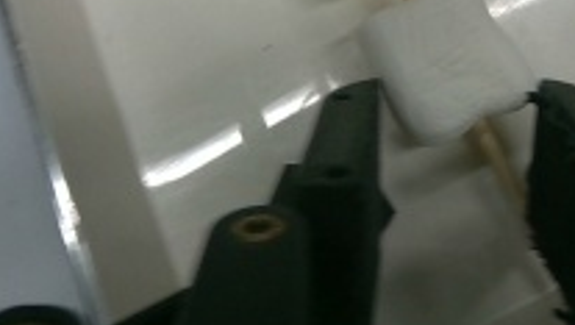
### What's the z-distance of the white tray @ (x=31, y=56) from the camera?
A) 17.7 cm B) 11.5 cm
B)

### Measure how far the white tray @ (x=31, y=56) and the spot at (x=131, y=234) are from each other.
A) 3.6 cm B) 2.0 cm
A)

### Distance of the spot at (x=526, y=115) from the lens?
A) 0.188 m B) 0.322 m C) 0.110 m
C)

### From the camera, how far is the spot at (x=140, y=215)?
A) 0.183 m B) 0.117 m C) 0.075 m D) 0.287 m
B)

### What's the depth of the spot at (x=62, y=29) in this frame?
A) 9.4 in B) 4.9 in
B)

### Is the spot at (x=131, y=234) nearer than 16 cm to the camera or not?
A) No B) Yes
B)

